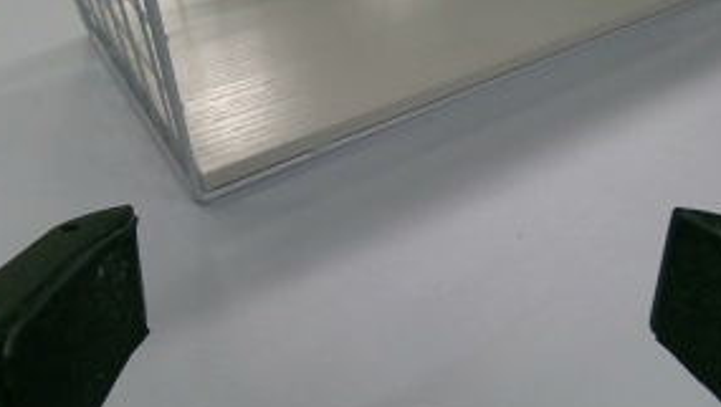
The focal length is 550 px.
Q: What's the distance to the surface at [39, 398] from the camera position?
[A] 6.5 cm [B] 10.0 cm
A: [A] 6.5 cm
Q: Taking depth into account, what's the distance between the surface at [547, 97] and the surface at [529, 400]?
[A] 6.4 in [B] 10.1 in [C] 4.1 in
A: [A] 6.4 in
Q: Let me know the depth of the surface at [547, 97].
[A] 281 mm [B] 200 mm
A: [A] 281 mm
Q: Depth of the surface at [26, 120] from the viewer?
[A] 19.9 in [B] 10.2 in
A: [B] 10.2 in
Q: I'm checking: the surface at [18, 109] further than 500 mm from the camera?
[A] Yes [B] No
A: [B] No
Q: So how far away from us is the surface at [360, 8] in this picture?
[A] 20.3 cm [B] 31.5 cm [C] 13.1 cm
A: [B] 31.5 cm
